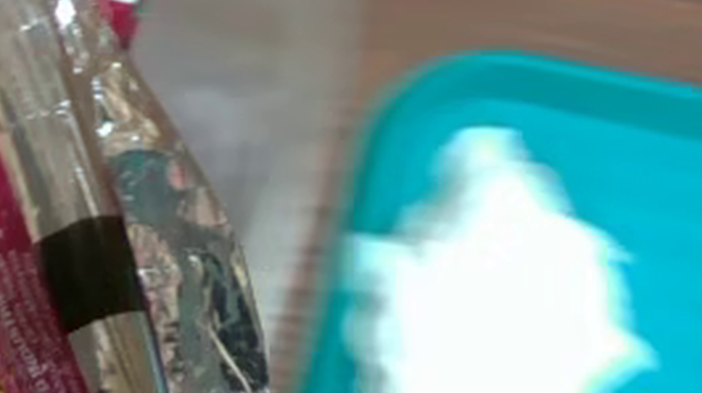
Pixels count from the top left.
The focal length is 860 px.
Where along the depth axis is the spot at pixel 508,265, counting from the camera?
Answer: 11.4 inches
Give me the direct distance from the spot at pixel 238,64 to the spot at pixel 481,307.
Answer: 5.1 inches
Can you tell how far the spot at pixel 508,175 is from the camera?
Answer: 11.9 inches
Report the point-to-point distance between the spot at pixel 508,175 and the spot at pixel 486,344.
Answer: 2.2 inches
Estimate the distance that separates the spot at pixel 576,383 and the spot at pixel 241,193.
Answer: 5.2 inches
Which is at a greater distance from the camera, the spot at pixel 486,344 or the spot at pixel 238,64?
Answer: the spot at pixel 238,64
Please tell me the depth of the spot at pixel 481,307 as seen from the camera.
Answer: 11.4 inches
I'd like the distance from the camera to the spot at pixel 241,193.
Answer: 12.6 inches
